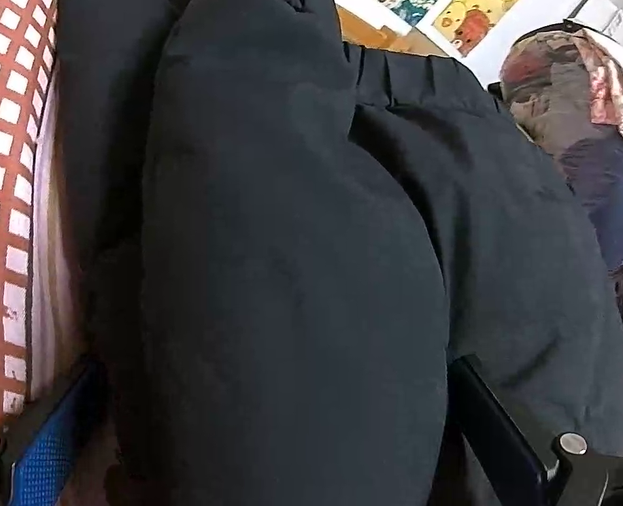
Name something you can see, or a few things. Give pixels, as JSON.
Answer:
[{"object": "dark padded jacket", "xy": [298, 246]}]

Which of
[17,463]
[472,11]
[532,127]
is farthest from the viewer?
[472,11]

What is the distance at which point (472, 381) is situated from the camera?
0.096m

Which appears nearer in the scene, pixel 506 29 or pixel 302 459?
pixel 302 459

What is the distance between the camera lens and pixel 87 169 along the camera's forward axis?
0.093 m

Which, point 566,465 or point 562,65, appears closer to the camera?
point 566,465

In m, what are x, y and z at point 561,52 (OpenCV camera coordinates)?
(0.514, -0.395, 0.627)

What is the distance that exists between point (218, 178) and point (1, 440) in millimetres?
71

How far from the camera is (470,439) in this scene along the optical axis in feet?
0.303

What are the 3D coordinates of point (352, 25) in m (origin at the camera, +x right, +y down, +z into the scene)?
(0.105, -0.538, 0.850)

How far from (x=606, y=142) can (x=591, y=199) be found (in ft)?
0.348

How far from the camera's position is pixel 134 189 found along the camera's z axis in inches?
3.93

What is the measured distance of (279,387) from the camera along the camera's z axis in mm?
68

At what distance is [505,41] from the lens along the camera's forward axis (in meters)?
1.177

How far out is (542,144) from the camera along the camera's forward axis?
2.334ft

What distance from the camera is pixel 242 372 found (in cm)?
6.7

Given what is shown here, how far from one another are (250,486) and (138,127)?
0.305 feet

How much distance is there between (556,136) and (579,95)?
0.325ft
